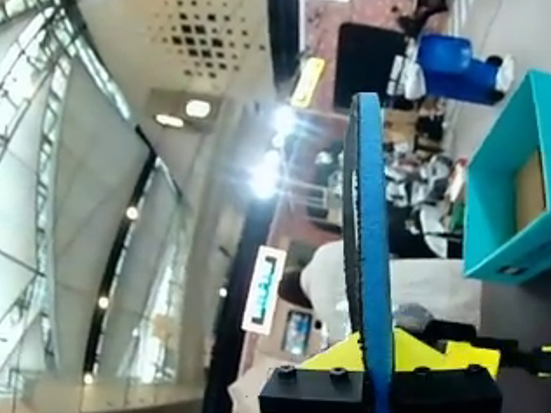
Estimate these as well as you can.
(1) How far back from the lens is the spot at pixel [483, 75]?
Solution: 110.5 in.
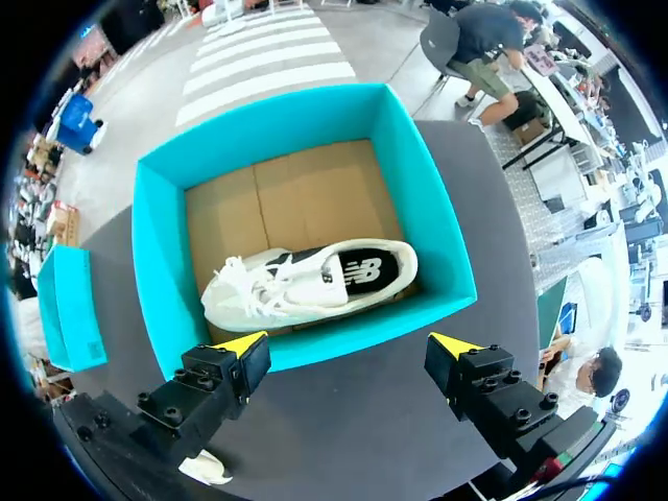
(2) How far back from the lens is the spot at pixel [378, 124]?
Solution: 11.8 in.
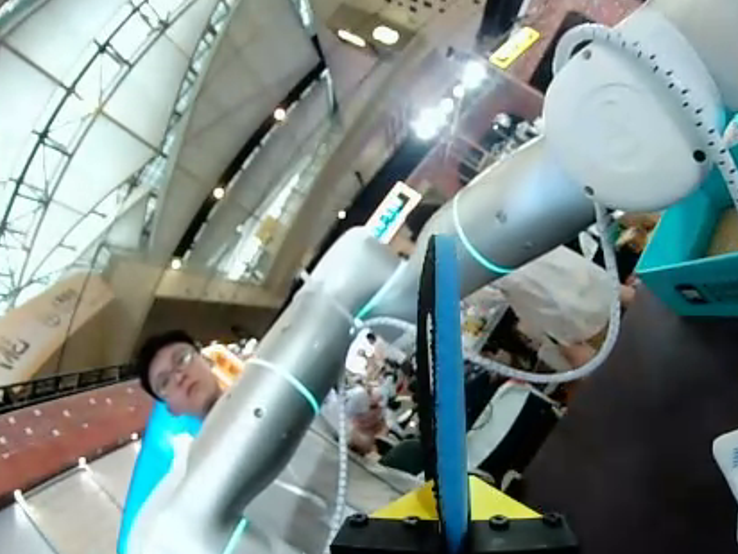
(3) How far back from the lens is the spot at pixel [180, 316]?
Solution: 238.7 in.
